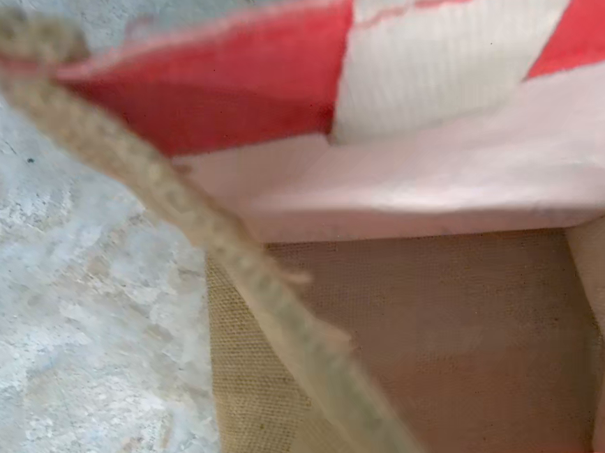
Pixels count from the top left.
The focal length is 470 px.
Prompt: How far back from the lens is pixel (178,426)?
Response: 0.280 m

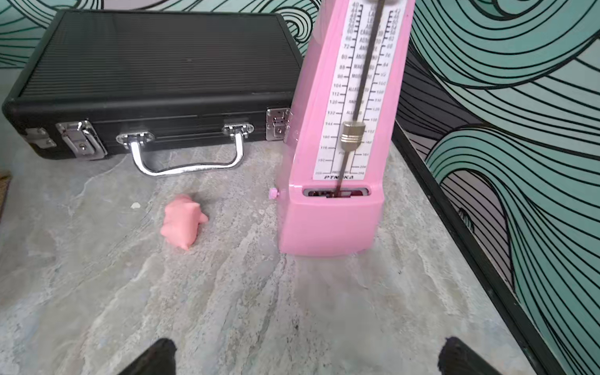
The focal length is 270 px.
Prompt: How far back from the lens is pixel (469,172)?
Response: 0.327 m

